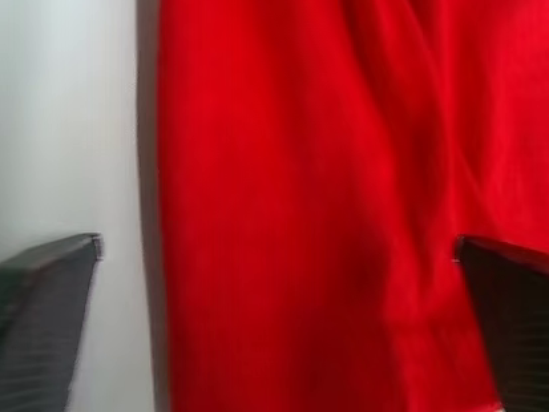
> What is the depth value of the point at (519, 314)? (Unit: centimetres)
8.1 cm.
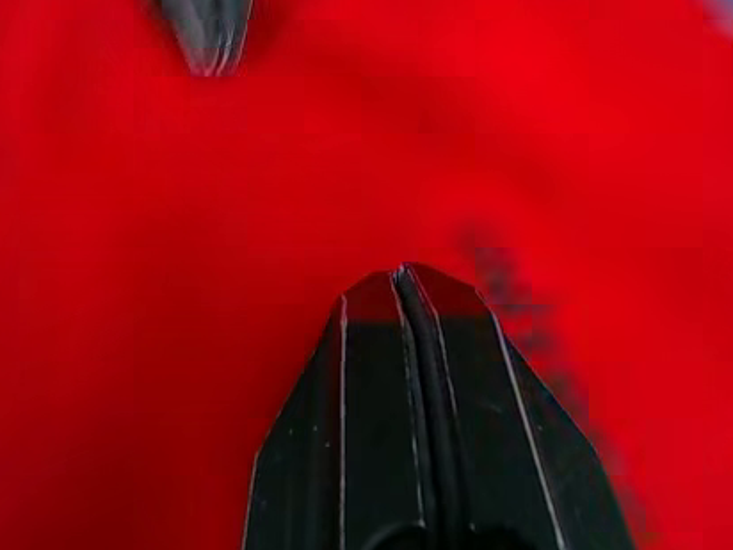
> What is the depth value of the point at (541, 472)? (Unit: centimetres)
6.2 cm.
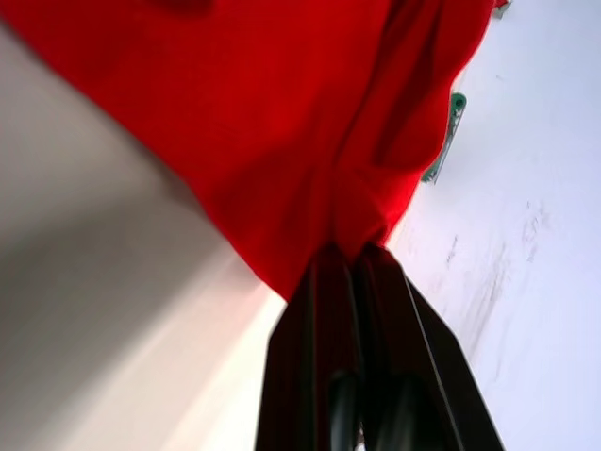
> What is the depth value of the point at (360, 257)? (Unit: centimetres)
7.8 cm.
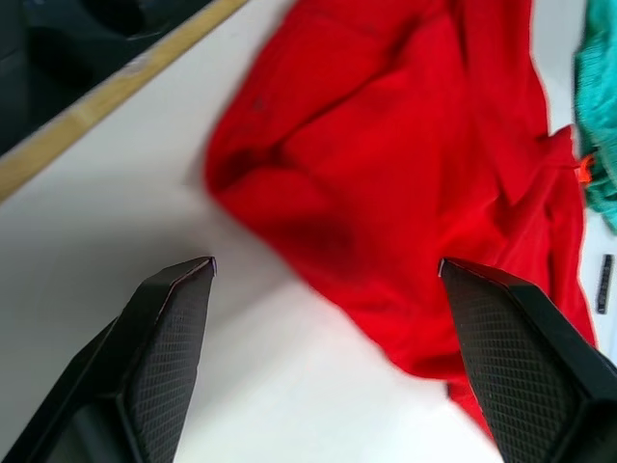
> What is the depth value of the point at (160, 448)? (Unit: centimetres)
6.7 cm.
